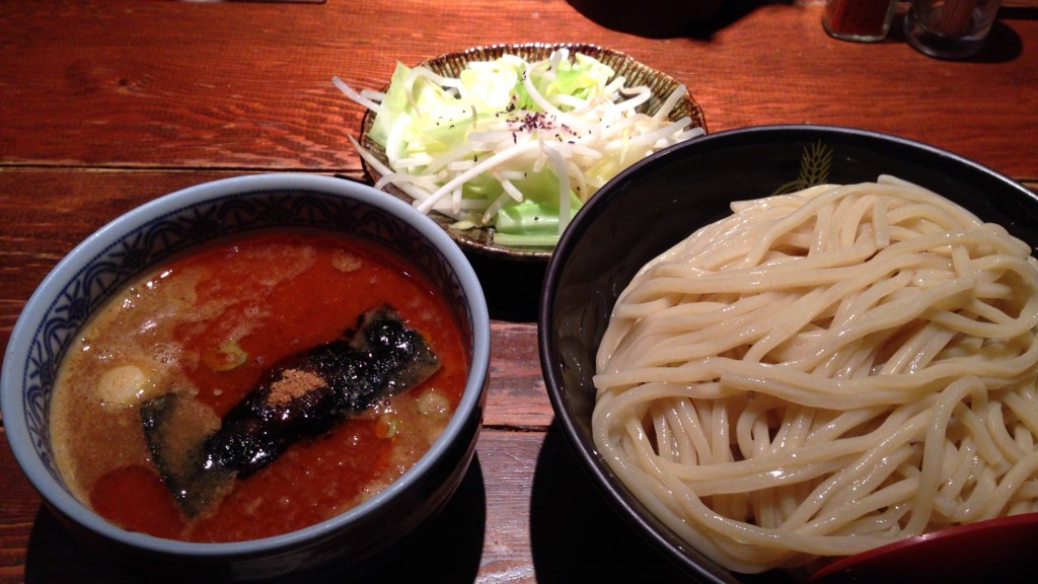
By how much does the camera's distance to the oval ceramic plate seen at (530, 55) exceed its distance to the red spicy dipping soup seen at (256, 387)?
16.9 cm.

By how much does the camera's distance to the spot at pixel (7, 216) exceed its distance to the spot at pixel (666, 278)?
7.0 cm.

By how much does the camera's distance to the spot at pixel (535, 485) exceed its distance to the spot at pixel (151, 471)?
4.6 cm.

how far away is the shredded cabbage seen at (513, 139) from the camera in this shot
36.7 cm.

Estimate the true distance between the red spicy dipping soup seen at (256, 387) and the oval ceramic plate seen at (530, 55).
22.6 cm.

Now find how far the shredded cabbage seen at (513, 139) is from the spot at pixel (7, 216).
19.0 cm.

